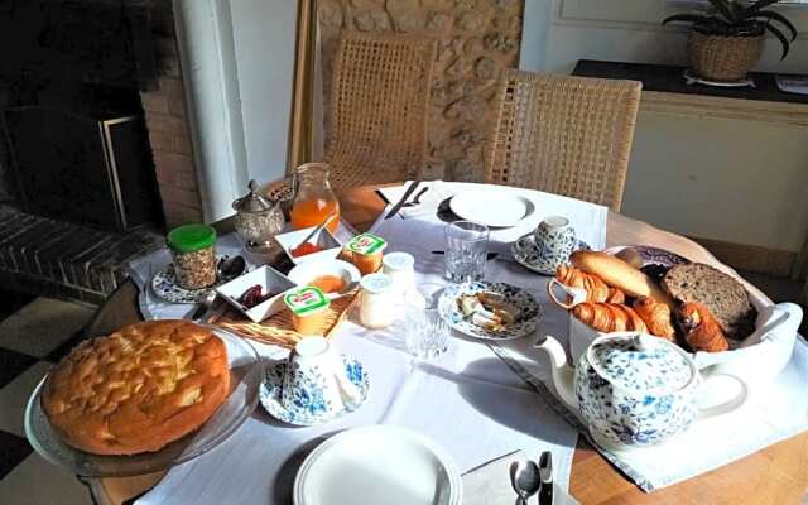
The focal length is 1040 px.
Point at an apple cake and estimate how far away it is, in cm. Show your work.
Pixel: (138, 388)
Edges: (48, 415), (226, 359)
Apparent size = √((226 - 48)² + (415 - 359)²) = 187 px
Real size ≈ 23.4 cm
Depth = focal length × real size / apparent size = 1040 × 23.4 / 187 = 130.1 cm
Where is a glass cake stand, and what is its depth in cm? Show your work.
Pixel: (169, 452)
Edges: (46, 457), (258, 392)
Apparent size = √((258 - 46)² + (457 - 392)²) = 222 px
Real size ≈ 27.5 cm
Depth = focal length × real size / apparent size = 1040 × 27.5 / 222 = 128.8 cm
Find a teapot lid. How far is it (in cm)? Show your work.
Pixel: (641, 362)
Edges: (587, 352), (695, 374)
Apparent size = √((695 - 587)² + (374 - 352)²) = 110 px
Real size ≈ 13.0 cm
Depth = focal length × real size / apparent size = 1040 × 13.0 / 110 = 122.9 cm
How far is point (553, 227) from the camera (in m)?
1.63
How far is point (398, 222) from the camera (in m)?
1.84
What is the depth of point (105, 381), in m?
1.30
